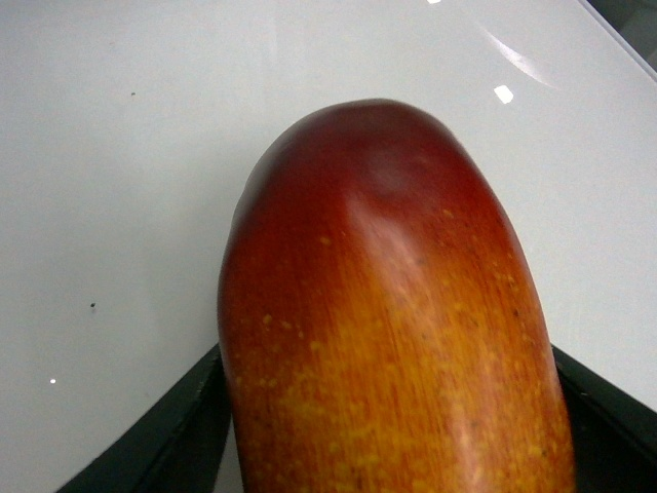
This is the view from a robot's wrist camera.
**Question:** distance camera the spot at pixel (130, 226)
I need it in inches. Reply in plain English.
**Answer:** In camera coordinates, the spot at pixel (130, 226) has a depth of 4.7 in.

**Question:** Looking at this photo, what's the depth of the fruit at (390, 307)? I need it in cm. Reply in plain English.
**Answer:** Relative to the camera, the fruit at (390, 307) sits at a depth of 6.2 cm.

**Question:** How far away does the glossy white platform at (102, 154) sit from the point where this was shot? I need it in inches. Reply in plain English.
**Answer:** From the viewpoint of this photo, the glossy white platform at (102, 154) is 4.9 in away.

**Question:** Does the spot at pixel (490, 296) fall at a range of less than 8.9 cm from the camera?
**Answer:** Yes

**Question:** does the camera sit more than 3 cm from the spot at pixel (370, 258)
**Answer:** Yes

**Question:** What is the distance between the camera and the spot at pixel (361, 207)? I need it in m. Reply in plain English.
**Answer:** Seen from the camera, the spot at pixel (361, 207) lies at a depth of 0.067 m.

